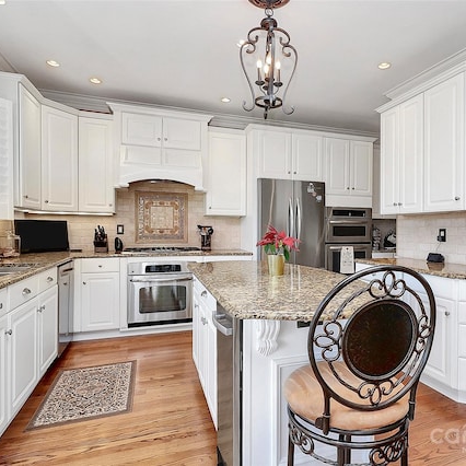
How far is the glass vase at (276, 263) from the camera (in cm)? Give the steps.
Opposite edges: (276, 254), (276, 276)
Real span ≈ 13.2 cm
Span in pixels = 276 − 254 = 22 px
Focal length ≈ 340 px
Depth = focal length × real span ÷ span in pixels = 340 × 13.2 ÷ 22 = 204.0 cm
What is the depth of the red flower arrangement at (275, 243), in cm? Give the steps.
Opposite edges: (266, 231), (297, 250)
Real span ≈ 21.6 cm
Span in pixels = √((297 − 266)² + (250 − 231)²) = 36 px
Depth = focal length × real span ÷ span in pixels = 340 × 21.6 ÷ 36 = 204.0 cm
